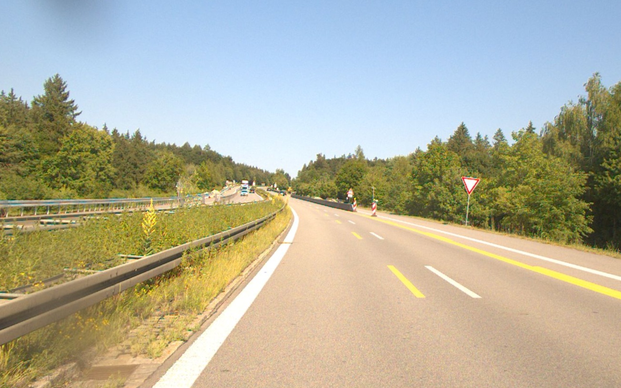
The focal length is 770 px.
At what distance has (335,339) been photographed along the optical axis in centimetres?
828

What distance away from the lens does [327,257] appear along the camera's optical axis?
19569 mm

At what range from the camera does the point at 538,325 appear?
912cm

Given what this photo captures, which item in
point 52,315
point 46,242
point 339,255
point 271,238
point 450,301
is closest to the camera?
point 52,315

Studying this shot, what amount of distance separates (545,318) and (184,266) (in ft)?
17.6

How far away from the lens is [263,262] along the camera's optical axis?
1787cm

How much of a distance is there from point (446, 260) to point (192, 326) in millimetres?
11171

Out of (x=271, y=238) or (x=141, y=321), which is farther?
(x=271, y=238)

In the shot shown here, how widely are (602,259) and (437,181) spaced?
4845 cm

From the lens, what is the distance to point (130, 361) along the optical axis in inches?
283

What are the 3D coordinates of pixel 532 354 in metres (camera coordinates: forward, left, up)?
(7.38, -2.16, -1.49)

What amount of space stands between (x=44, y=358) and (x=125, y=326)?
1.96 m

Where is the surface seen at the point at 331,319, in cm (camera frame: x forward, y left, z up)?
(963, -26, -150)

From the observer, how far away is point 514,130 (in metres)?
49.6

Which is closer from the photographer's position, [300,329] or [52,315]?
[52,315]

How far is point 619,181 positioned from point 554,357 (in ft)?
214

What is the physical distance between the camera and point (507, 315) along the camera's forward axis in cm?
993

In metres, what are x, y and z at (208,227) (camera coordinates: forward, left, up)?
(15.36, 2.02, -0.64)

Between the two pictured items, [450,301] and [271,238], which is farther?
[271,238]

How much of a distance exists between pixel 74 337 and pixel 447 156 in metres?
66.2

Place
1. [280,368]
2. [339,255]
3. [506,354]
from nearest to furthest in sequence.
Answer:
[280,368] < [506,354] < [339,255]

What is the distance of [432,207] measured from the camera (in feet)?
227

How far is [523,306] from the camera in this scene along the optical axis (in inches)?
425
